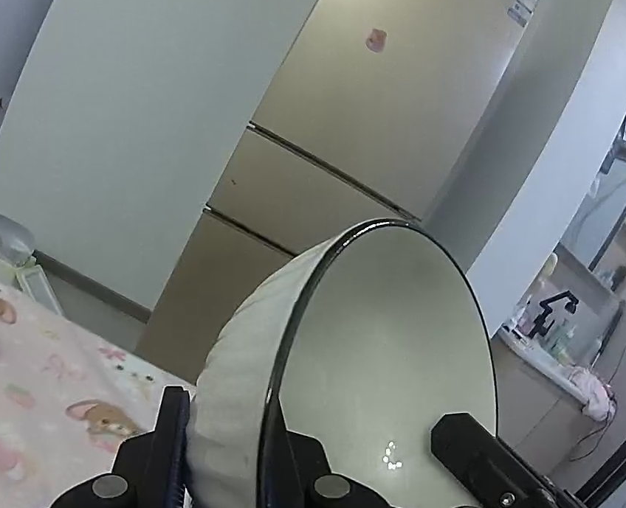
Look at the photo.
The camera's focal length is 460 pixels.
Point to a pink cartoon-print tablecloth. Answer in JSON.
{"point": [44, 374]}
